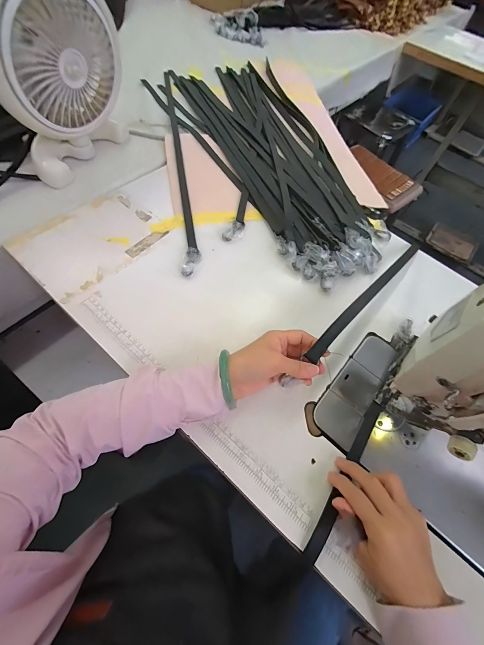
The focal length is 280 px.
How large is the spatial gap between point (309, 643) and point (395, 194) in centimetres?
125.7

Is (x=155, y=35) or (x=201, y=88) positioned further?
(x=155, y=35)

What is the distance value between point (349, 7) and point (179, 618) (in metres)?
2.074

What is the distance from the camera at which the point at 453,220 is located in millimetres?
1854

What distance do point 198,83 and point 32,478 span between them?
958mm

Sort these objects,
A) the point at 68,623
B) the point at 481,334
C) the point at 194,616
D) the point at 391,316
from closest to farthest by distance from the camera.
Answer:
1. the point at 481,334
2. the point at 68,623
3. the point at 194,616
4. the point at 391,316

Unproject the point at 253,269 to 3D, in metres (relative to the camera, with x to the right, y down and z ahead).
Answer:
(0.020, -0.089, 0.480)

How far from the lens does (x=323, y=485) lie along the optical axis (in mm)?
327

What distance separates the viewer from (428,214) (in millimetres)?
1951

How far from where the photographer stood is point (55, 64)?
445 mm

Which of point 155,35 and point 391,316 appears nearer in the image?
point 391,316

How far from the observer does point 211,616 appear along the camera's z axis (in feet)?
1.184

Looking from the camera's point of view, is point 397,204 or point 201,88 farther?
point 397,204

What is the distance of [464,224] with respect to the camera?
1.801 m

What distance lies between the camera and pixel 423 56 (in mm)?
1231

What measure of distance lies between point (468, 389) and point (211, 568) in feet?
1.453

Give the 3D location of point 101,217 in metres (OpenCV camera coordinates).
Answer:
(-0.240, -0.179, 0.484)

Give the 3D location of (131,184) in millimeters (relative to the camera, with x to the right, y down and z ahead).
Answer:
(-213, -266, 545)

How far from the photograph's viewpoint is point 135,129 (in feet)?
2.120

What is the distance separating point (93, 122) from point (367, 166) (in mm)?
1016

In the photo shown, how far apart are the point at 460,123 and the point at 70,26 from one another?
5.667 ft

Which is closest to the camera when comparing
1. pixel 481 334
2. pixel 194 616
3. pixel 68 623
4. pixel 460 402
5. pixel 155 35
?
pixel 481 334

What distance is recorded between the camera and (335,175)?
61.1 cm
